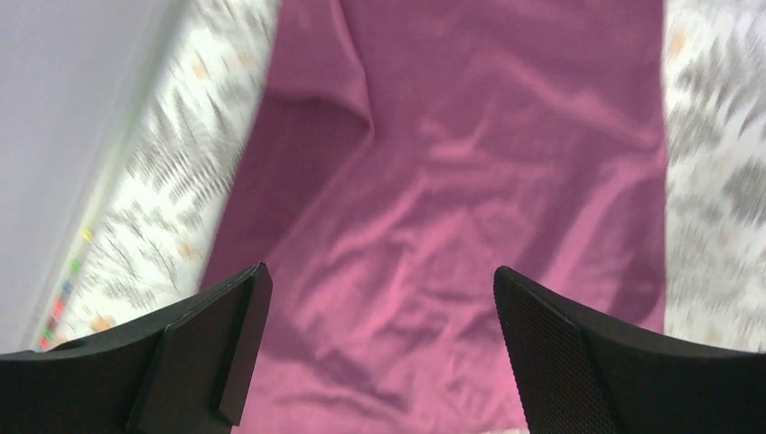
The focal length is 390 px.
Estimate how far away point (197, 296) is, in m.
0.107
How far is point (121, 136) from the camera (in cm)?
34.3
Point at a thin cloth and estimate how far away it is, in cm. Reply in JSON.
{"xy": [455, 151], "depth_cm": 35.4}
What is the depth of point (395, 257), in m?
0.354
